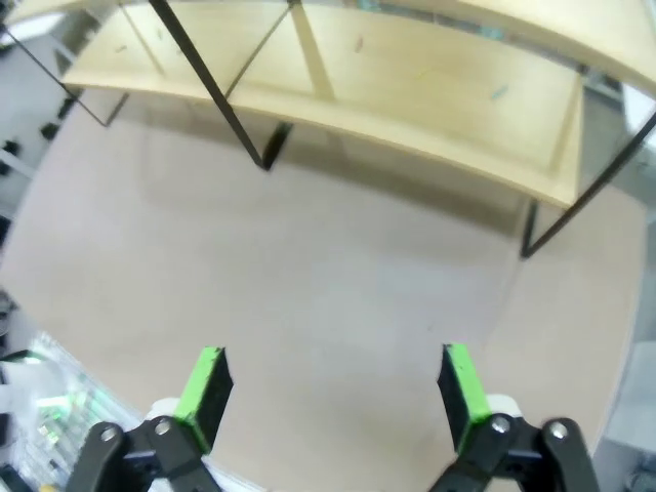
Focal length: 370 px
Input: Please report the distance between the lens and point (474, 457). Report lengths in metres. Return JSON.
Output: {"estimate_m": 0.074}
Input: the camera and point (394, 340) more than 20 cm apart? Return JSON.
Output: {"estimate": true}
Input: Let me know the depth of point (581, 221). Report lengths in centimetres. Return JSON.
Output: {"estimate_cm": 45.0}
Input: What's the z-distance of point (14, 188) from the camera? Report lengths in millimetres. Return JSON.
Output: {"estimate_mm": 1865}
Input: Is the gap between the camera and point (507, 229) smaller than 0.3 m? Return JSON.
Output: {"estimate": false}
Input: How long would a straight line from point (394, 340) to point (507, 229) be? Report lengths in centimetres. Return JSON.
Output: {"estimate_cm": 21.9}
